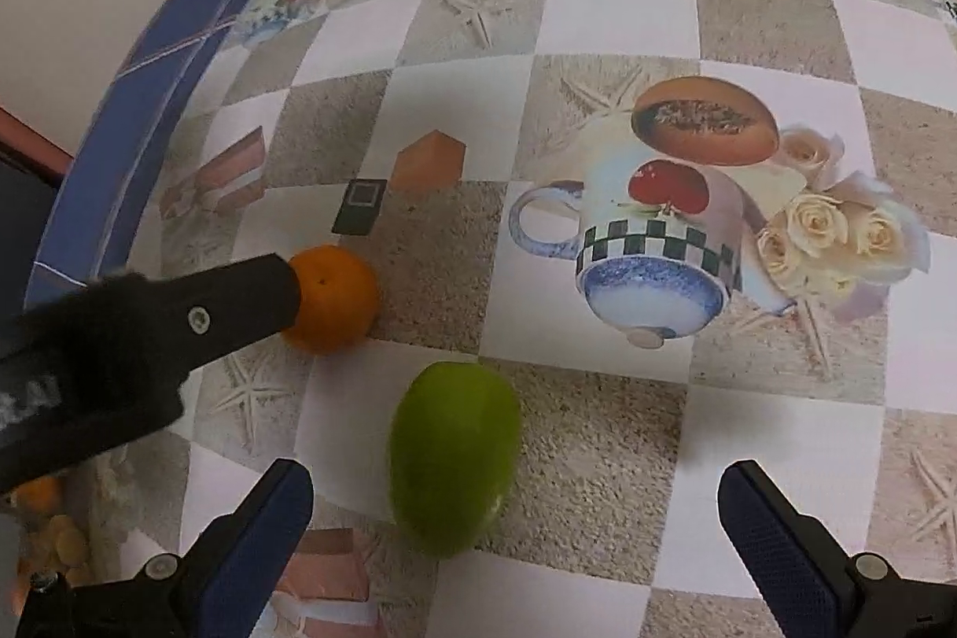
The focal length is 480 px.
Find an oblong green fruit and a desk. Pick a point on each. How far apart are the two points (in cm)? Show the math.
Oblong green fruit: pixel (453, 455), depth: about 11.8 cm
Desk: pixel (789, 414), depth: about 12.4 cm
Offset in the image plane: about 9.7 cm
Depth offset = 12.4 - 11.8 = 0.6 cm
Distance = sqrt(offset in the image plane^2 + depth offset^2) = sqrt(9.7^2 + 0.6^2) = 9.7 cm
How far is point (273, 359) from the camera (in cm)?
17.9
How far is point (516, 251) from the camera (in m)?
0.159
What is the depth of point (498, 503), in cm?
12.3
